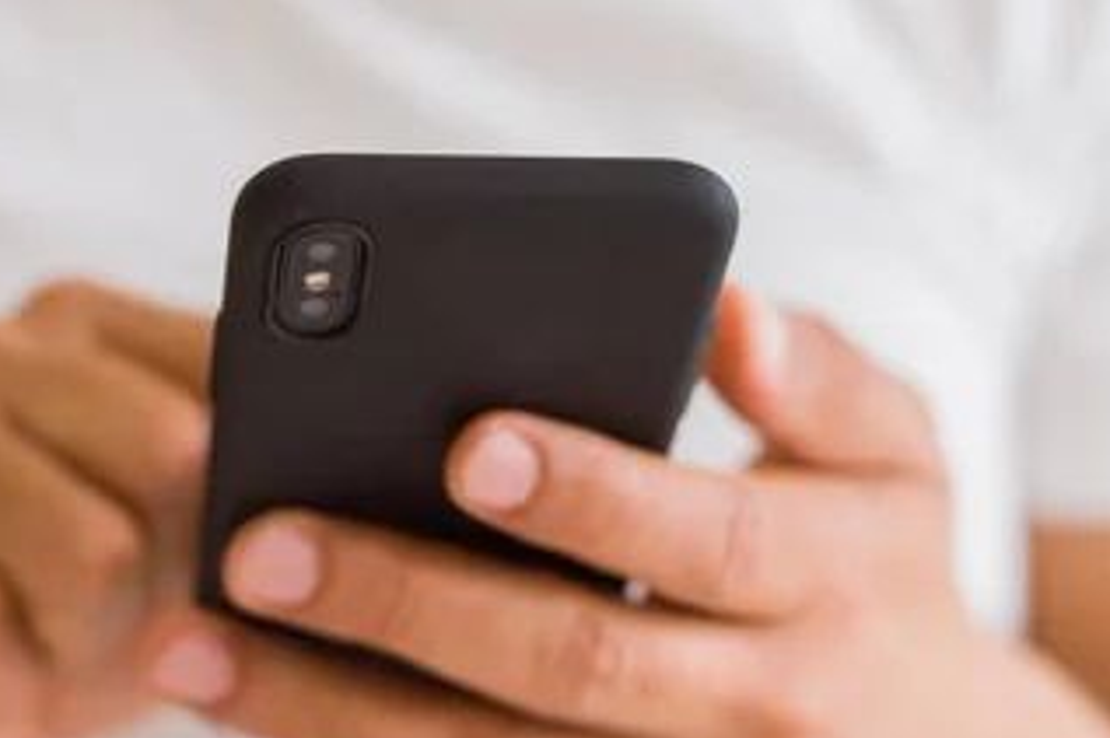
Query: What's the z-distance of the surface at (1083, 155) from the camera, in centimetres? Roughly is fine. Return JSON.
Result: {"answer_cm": 66}
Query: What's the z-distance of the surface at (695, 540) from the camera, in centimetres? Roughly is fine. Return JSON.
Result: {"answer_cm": 50}
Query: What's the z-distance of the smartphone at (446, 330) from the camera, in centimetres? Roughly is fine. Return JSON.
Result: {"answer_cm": 48}
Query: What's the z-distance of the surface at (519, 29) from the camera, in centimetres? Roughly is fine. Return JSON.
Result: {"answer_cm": 62}
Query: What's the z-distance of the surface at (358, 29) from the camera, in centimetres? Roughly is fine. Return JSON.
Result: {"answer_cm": 62}
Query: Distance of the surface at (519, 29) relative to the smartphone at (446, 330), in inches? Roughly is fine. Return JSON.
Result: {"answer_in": 6}
